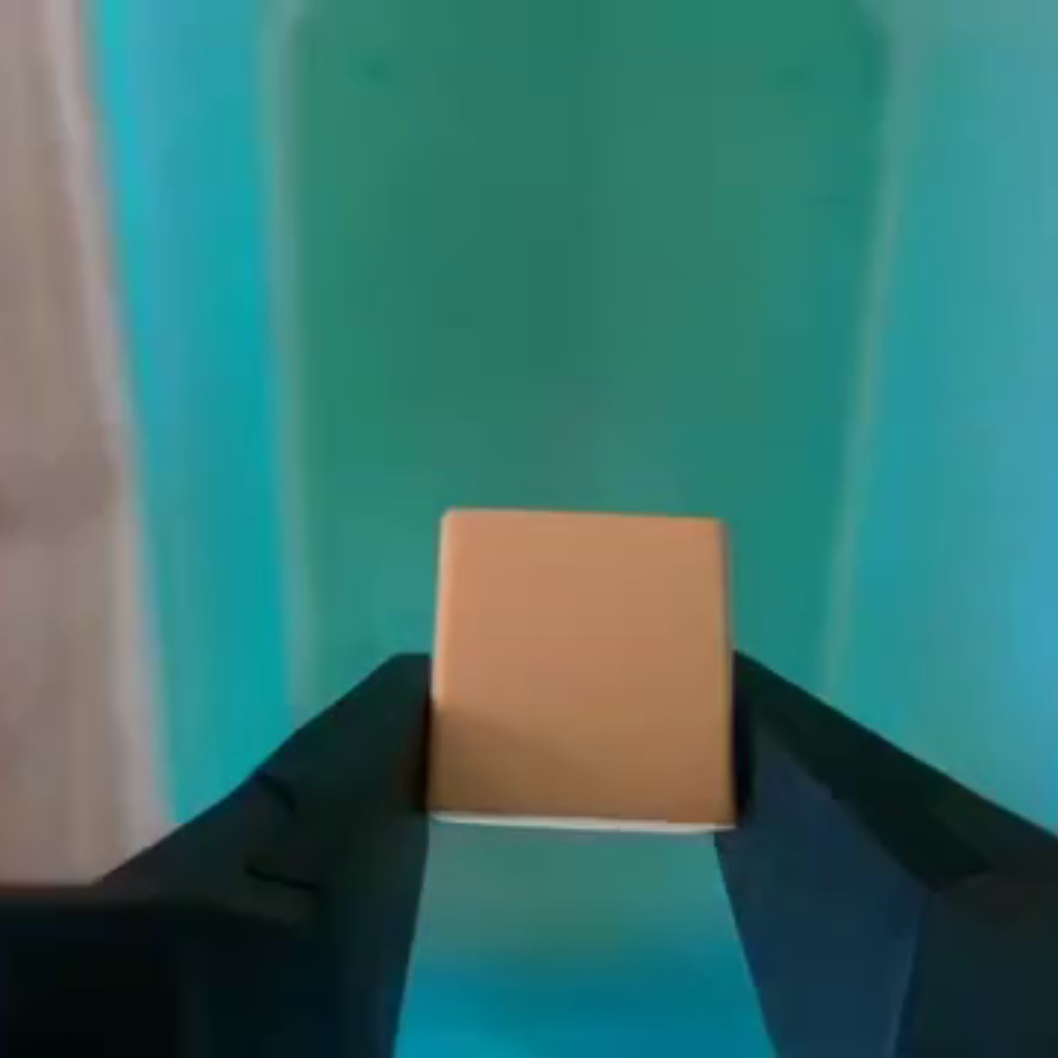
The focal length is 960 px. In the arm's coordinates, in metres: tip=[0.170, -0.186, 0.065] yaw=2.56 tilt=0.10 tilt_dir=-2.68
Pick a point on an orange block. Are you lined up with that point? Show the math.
Orange block: at (586, 662)
Going straight down, the gripper lands at: (573, 704)
Error right in the picture ≈ -0.001 m
Error up in the picture ≈ 0.010 m
Picture right, in the arm's axes = (cos(yaw), sin(yaw)) = (cos(2.56), sin(2.56)) = (-0.836, 0.549)
Picture up, in the arm's axes = (-sin(yaw), cos(yaw)) = (-0.549, -0.836)
Move = error right × picture right + error up × picture up = -0.001 × (-0.836, 0.549) + 0.010 × (-0.549, -0.836) = (-0.005, -0.009) m
New position = tip + move = (0.170, -0.186) + (-0.005, -0.009) = (0.165, -0.195) m
Distance to move = √((-0.005)² + (-0.009)²) = 0.010 m
Lined up (within 0.02 m)? 0.010 < 0.02, so yes
